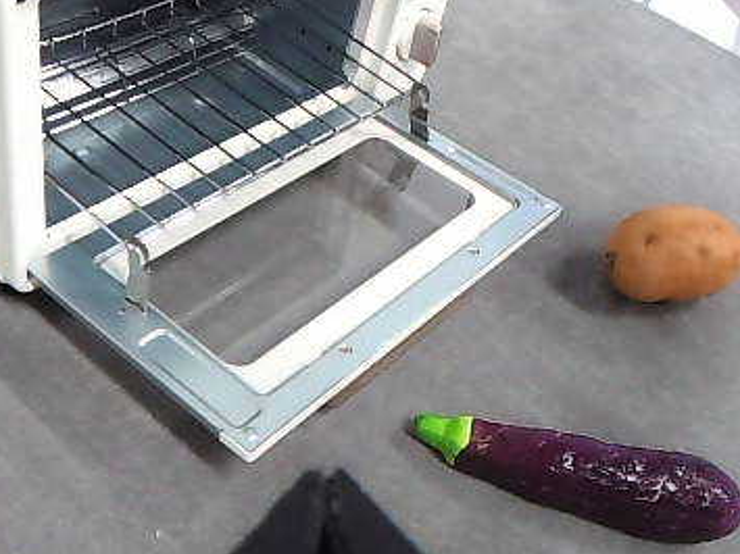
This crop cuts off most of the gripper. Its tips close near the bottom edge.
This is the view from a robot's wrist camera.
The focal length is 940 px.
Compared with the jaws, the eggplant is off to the right.
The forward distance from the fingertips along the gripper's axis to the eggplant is 312mm.
